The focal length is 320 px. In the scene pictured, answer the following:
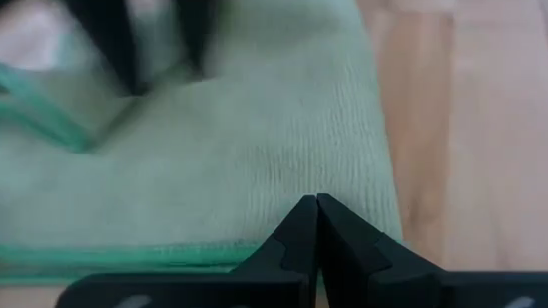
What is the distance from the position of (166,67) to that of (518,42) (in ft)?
0.60

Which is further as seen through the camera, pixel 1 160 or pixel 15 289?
pixel 1 160

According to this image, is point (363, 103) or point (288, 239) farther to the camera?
point (363, 103)

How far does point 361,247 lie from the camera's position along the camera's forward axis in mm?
67

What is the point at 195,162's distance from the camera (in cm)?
14.2

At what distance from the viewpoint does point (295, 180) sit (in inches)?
5.06

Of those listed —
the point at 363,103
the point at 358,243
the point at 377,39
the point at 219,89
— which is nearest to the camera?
the point at 358,243

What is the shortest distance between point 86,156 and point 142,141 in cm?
2.7

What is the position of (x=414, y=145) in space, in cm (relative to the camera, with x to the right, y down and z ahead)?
(5.9, -0.4, 13.3)

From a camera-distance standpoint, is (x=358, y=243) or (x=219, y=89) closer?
(x=358, y=243)

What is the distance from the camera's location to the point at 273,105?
152mm

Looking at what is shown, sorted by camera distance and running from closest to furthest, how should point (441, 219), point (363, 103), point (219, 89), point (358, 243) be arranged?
point (358, 243) → point (441, 219) → point (363, 103) → point (219, 89)

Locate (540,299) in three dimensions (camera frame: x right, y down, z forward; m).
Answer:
(0.029, 0.016, 0.034)

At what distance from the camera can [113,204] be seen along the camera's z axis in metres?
0.14

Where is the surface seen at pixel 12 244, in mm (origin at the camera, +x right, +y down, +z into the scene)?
(-108, 38, 136)

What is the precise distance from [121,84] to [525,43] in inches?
7.50

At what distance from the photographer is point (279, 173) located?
0.431 ft

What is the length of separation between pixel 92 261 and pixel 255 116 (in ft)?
0.29

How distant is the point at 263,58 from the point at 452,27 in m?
0.11

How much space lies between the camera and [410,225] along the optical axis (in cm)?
11.2

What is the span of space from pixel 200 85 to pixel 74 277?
0.10 metres

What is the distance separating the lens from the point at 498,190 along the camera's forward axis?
4.47 inches

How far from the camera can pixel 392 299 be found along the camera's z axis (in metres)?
0.05
